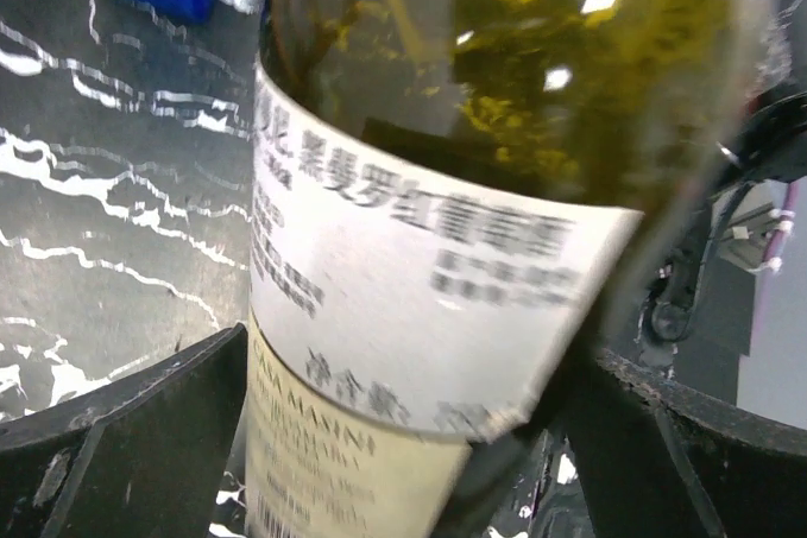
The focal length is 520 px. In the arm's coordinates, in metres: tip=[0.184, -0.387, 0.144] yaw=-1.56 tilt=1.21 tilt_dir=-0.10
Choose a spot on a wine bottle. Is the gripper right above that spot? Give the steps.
Wine bottle: at (491, 125)
Where the gripper would land: (398, 342)
Error right in the image ≈ -0.020 m (measured in the arm's xy plane; from this camera angle, the point appears right of the landing spot)
Error up in the image ≈ 0.001 m
Image right, in the arm's axes = (cos(yaw), sin(yaw)) = (cos(-1.56), sin(-1.56)) = (0.011, -1.000)
Image up, in the arm's axes = (-sin(yaw), cos(yaw)) = (1.000, 0.011)
Move = error right * image right + error up * image up = -0.020 * (0.011, -1.000) + 0.001 * (1.000, 0.011) = (0.001, 0.020) m
New position = tip + move = (0.184, -0.387) + (0.001, 0.020) = (0.185, -0.367) m
Length of the move = sqrt(0.001^2 + 0.020^2) = 0.02002 m
Lined up (within 0.02 m)? 0.02002 >= 0.02, so no
